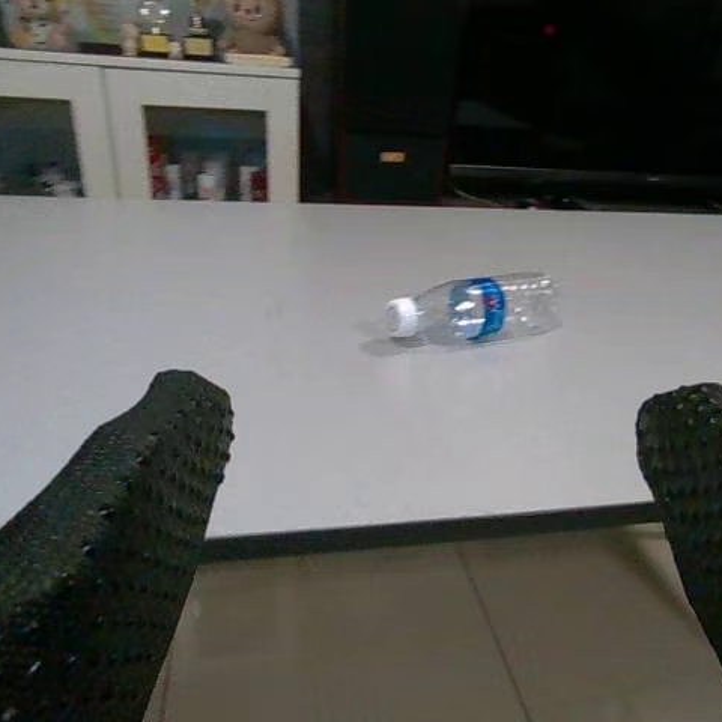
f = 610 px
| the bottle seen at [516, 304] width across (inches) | 2 |
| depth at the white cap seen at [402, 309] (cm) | 45 |
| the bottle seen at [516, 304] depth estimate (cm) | 48 |
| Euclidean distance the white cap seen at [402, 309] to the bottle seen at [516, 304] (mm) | 97 |
